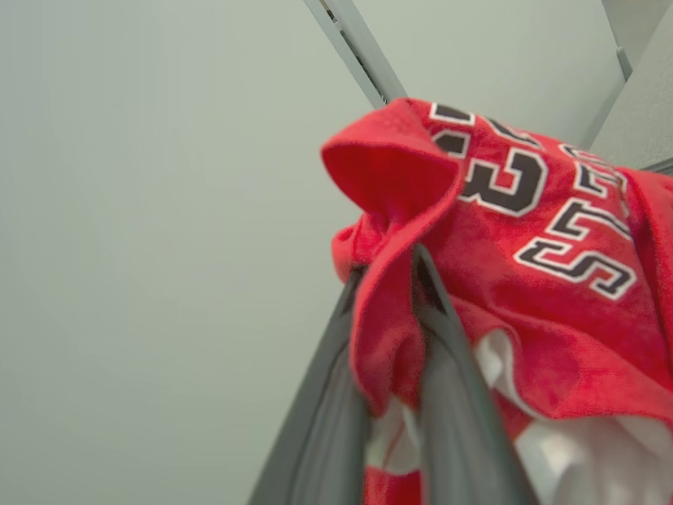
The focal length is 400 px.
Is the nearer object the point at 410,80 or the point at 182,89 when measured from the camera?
the point at 182,89

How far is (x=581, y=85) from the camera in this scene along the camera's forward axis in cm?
108.5

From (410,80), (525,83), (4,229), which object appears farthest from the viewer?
(525,83)

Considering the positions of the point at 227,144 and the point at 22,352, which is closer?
the point at 22,352

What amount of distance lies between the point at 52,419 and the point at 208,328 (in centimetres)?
20.3

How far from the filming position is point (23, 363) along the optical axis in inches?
18.79

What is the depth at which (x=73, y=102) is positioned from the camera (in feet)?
1.631

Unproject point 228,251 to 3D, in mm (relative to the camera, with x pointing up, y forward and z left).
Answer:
(1, 597, 154)

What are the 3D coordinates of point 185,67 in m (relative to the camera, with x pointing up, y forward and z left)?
(0.250, 0.563, 0.203)

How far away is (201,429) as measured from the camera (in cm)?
57.2

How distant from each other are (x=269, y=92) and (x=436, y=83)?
36.7 centimetres

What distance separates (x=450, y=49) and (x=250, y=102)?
1.541 feet

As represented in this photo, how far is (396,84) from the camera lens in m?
0.747

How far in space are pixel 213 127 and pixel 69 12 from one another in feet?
0.652

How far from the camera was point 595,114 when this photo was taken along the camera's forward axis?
1119 millimetres

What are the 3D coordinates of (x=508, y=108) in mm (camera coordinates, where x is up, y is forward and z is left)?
(347, 915, -412)

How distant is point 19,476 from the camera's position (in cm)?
47.1

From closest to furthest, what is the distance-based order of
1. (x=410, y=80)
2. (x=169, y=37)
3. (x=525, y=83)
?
1. (x=169, y=37)
2. (x=410, y=80)
3. (x=525, y=83)

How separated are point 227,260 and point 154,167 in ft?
0.509

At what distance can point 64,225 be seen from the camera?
1.627 ft

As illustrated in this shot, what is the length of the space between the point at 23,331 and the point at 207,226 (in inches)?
9.51

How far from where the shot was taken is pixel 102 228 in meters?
0.517

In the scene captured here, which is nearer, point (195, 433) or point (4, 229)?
point (4, 229)
